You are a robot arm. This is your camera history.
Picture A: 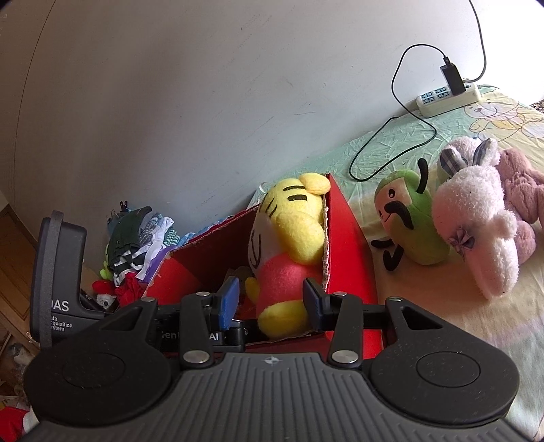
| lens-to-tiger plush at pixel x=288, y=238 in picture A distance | 19cm |
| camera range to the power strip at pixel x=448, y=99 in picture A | 42cm |
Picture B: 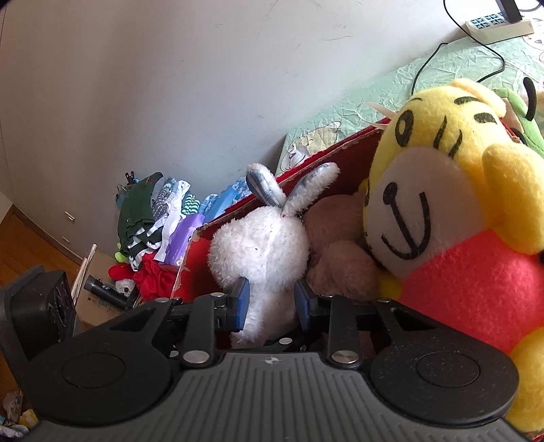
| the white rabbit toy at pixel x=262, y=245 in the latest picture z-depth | 16cm |
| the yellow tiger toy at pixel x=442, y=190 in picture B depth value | 9cm |
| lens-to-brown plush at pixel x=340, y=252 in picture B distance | 16cm |
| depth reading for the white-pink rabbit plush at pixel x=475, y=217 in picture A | 16cm |
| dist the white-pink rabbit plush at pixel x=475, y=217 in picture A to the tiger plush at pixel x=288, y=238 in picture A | 16cm |
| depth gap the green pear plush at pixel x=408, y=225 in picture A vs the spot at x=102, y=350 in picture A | 18cm |
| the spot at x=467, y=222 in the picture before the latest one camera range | 17cm |
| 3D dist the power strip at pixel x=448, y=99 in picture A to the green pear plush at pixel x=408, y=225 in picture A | 43cm |
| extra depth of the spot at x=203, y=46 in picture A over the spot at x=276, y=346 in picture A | 42cm |
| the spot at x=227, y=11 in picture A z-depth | 48cm |
